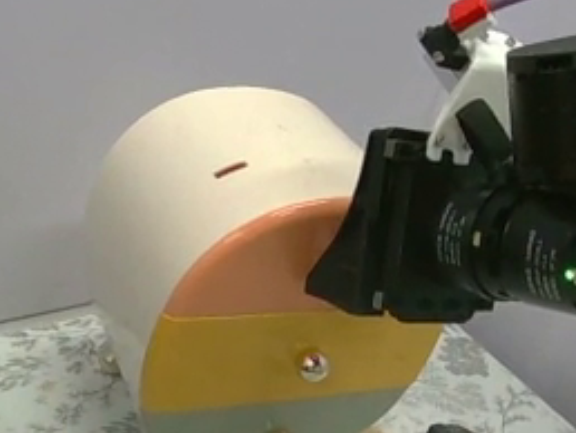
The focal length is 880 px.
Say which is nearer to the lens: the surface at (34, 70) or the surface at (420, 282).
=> The surface at (420, 282)
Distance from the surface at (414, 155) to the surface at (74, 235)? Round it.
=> 39 cm
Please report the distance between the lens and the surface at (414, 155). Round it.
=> 47 cm
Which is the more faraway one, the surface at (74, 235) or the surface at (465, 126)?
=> The surface at (74, 235)
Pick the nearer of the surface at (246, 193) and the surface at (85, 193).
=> The surface at (246, 193)
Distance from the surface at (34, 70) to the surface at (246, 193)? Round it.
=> 22 cm
